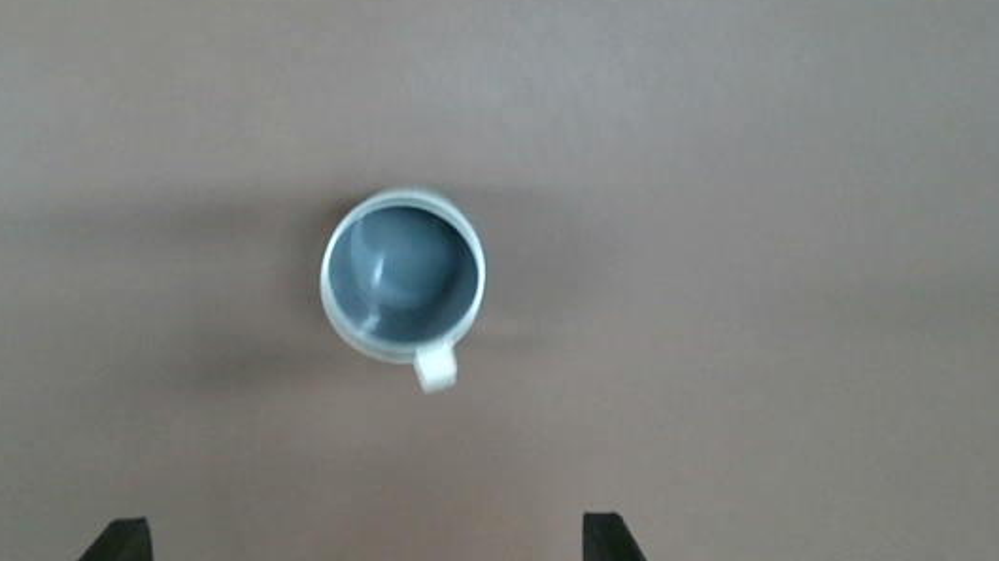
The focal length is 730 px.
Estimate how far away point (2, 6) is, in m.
0.435
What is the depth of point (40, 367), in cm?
47.7
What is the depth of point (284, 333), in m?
0.468
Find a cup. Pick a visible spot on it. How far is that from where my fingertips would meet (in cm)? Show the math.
Where the fingertips would meet: pixel (368, 527), depth ≈ 16.4 cm
Cup: pixel (405, 267), depth ≈ 45.0 cm
Ahead = object depth − fingertip depth = 45.0 − 16.4 = 28.6 cm
Right of the fingertips ≈ 0.4 cm
Down from the fingertips ≈ -5.6 cm
Total distance = √(ahead² + right² + down²) = √(28.6² + 0.4² + (-5.6)²) = 29.1 cm
